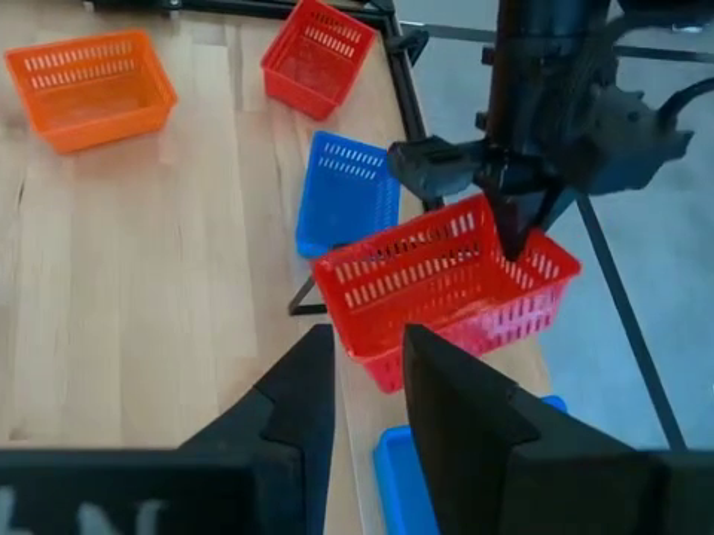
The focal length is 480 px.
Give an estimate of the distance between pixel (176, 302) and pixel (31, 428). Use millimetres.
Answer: About 177 mm, straight-line.
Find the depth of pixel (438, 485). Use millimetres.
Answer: Approximately 83 mm.
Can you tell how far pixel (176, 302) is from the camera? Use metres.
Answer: Looks like 0.502 m.
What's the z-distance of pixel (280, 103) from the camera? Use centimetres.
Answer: I'd say 64.4 cm.
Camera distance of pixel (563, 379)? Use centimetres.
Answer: I'd say 164.2 cm.
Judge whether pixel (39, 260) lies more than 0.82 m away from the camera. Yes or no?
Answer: no
